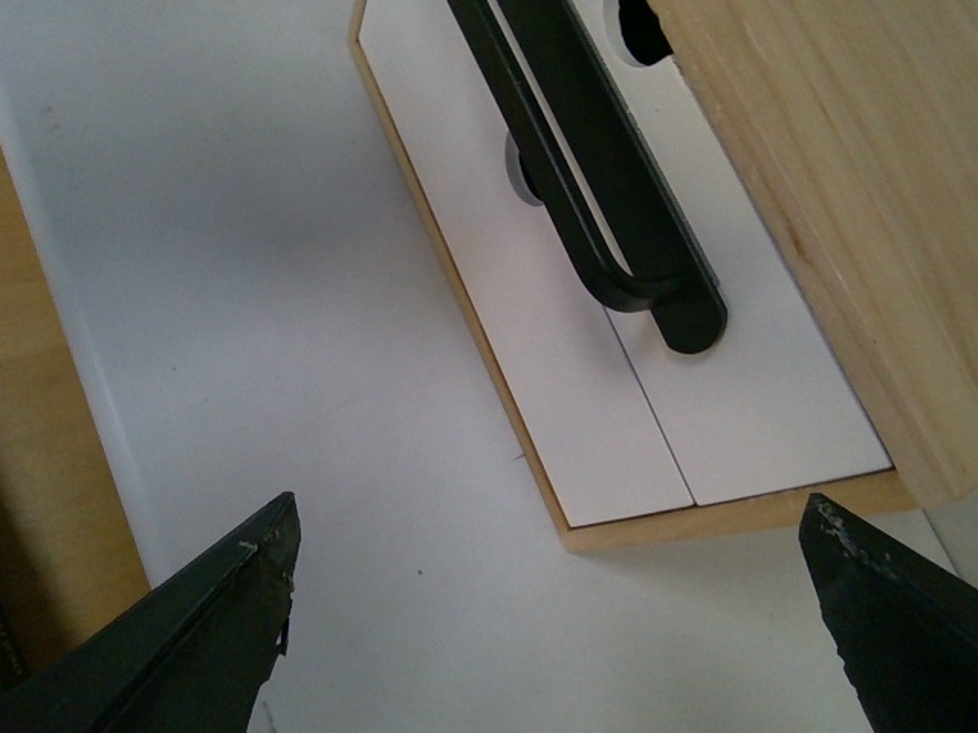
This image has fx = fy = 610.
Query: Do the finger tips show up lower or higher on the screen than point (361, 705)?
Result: higher
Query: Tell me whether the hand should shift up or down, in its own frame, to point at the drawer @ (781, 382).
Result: down
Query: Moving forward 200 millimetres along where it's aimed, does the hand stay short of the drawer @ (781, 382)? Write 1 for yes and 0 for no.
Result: 0
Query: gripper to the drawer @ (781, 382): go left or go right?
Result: right
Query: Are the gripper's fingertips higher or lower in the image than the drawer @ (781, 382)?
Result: lower
